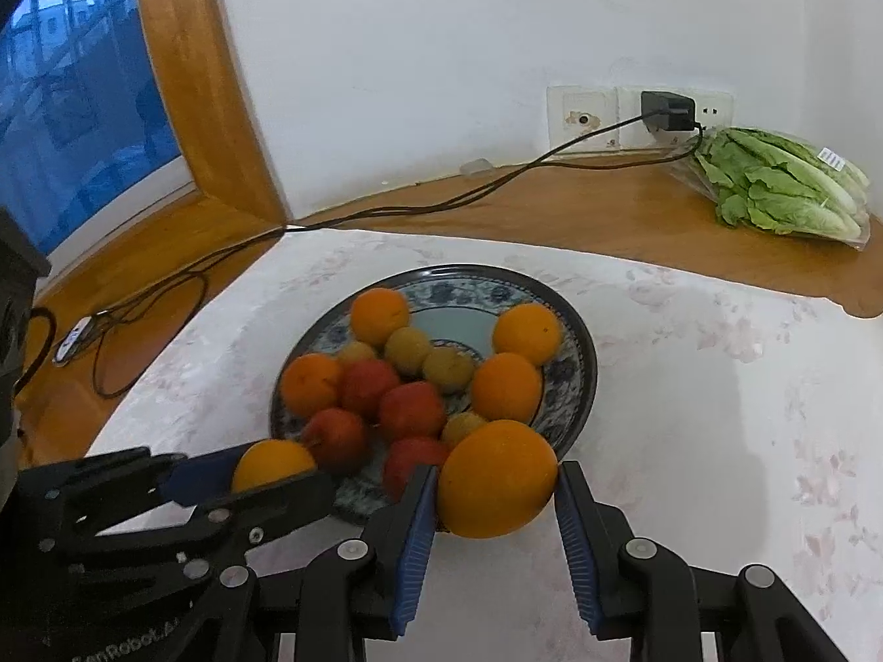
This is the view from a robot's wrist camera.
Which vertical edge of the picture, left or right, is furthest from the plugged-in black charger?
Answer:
Left.
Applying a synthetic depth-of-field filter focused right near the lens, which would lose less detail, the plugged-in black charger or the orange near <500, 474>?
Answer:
The orange.
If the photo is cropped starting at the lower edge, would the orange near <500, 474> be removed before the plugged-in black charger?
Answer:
Yes.
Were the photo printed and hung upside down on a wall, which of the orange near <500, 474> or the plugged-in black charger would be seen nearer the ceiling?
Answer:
The orange.
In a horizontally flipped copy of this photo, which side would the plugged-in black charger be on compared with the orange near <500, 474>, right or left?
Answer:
Left.
